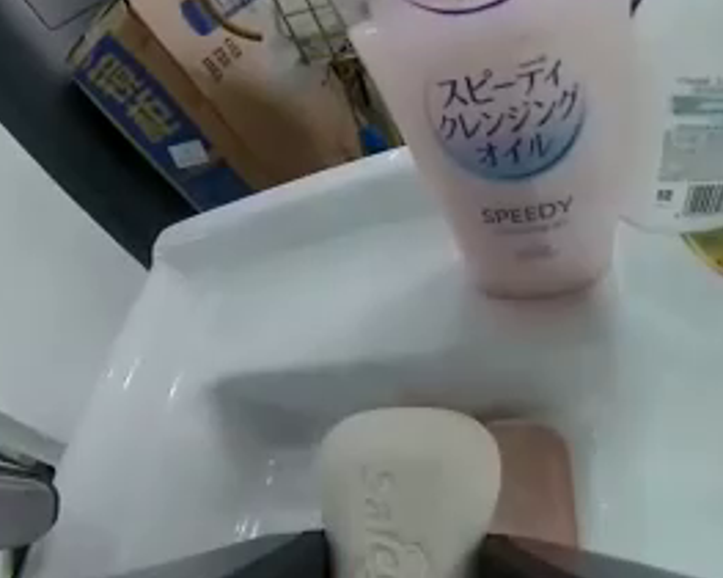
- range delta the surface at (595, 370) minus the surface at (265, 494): -6 cm
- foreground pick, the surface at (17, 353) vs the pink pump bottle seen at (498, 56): the pink pump bottle seen at (498, 56)
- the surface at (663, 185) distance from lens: 12 cm
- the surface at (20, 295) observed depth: 37 cm
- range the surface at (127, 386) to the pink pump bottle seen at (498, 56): 23 cm
